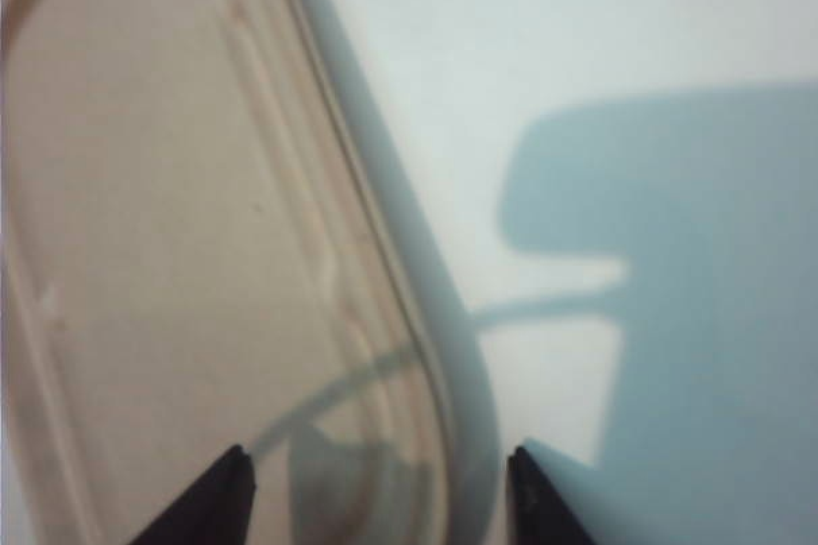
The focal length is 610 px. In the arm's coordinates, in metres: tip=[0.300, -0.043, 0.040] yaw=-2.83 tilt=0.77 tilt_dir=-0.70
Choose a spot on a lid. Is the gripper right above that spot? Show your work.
Lid: pixel (174, 247)
Spot straight below the gripper: (443, 440)
Error right in the image ≈ -0.073 m
Error up in the image ≈ 0.036 m
Image right, in the arm's axes = (cos(yaw), sin(yaw)) = (cos(-2.83), sin(-2.83)) = (-0.952, -0.307)
Image up, in the arm's axes = (-sin(yaw), cos(yaw)) = (0.307, -0.952)
Move = error right · image right + error up · image up = -0.073 · (-0.952, -0.307) + 0.036 · (0.307, -0.952) = (0.081, -0.012) m
Target = tip + move = (0.300, -0.043) + (0.081, -0.012) = (0.381, -0.055) m
Distance to move = √(0.081² + (-0.012)²) = 0.082 m
Lined up (within 0.02 m)? 0.082 ≥ 0.02, so no
